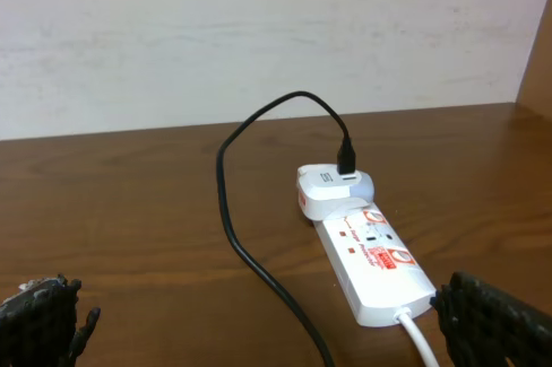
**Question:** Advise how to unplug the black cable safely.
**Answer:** Grip the connector, not the cord.

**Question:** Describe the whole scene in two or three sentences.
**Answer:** A white power strip with red markings lies on a brown wooden surface, with a white adapter plugged into its far end. A black cable runs from the adapter in a loop towards the bottom of the view, and a white cord leaves the near end of the strip. Dark gripper fingers show at the lower left and right edges, and a pale wall is behind.

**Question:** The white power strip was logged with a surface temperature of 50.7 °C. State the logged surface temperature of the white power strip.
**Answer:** The logged surface temperature of the white power strip is 50.7 °C.

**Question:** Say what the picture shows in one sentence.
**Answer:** The picture shows a white power strip on a brown wooden surface, with an adapter and a black cable plugged into it.

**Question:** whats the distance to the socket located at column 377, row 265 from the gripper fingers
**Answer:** 22.8 cm

